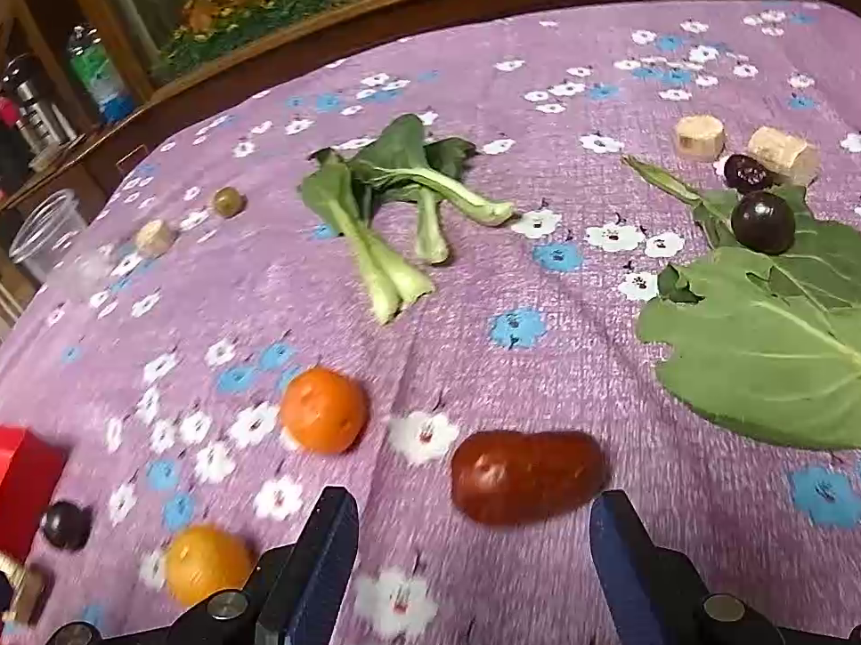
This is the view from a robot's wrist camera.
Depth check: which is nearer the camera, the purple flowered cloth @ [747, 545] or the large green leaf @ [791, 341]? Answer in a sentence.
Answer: Between the purple flowered cloth @ [747, 545] and the large green leaf @ [791, 341], the one closer to the camera is the purple flowered cloth.
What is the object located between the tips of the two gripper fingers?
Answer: It is a shiny, reddish-brown, elongated object with rounded ends.
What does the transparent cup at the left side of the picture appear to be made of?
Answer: The cup appears to be made of clear plastic.
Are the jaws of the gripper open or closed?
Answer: Open.
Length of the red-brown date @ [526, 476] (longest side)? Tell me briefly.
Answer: Lengthwise, the red-brown date @ [526, 476] comes in at around 5.0 centimetres.
